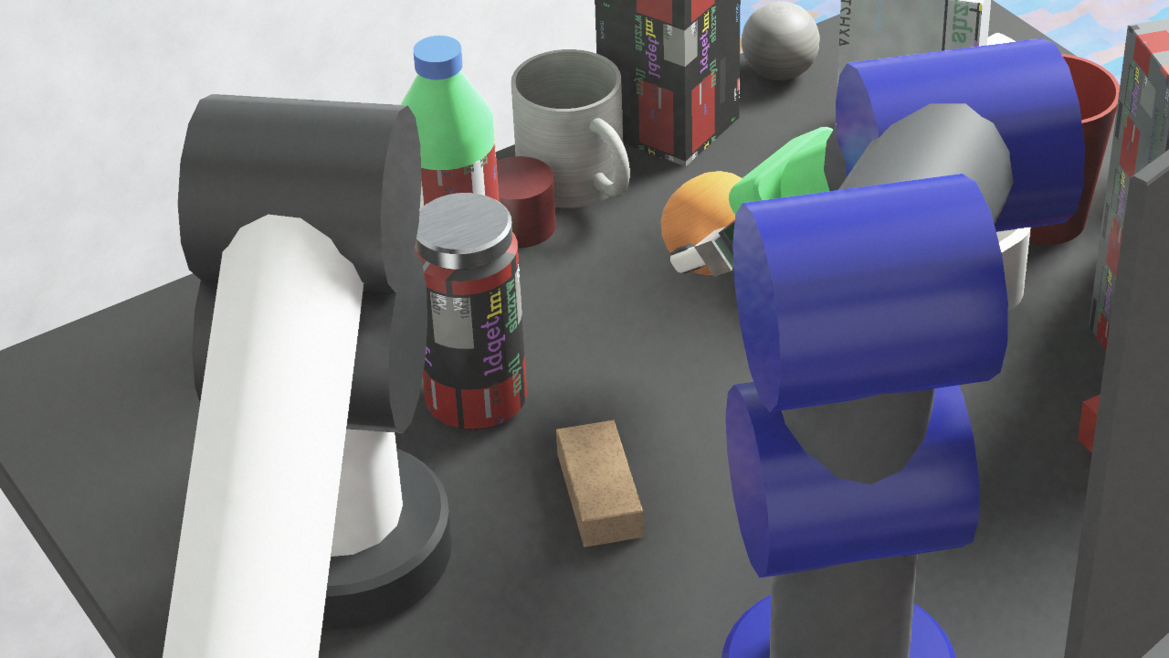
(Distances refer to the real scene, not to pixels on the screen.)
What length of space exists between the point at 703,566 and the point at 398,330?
0.812 ft

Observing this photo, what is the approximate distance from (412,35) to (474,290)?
65.0 cm

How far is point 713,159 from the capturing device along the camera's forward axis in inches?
66.98

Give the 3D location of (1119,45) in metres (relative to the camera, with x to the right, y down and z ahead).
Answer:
(0.704, -0.373, 3.205)

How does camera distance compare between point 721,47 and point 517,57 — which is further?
point 517,57

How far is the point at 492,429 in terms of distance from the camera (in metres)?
1.494

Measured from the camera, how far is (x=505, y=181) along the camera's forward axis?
1621 millimetres

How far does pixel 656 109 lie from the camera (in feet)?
5.511

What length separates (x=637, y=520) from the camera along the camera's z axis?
55.40 inches

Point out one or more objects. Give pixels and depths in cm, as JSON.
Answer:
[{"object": "jar", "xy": [471, 312], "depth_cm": 142.7}, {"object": "cylinder", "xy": [528, 198], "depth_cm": 160.7}]

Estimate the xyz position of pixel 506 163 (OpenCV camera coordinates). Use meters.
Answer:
(-0.053, -0.111, 1.637)

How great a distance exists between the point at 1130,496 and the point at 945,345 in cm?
10.3

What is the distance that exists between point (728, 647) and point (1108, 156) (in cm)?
56.0

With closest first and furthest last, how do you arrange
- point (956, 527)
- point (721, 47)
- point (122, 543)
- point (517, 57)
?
point (956, 527) → point (122, 543) → point (721, 47) → point (517, 57)

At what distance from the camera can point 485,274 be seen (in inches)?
55.67

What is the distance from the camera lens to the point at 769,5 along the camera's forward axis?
174.9cm

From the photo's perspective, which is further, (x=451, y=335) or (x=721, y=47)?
(x=721, y=47)

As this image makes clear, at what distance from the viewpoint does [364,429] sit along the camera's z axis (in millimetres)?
1302
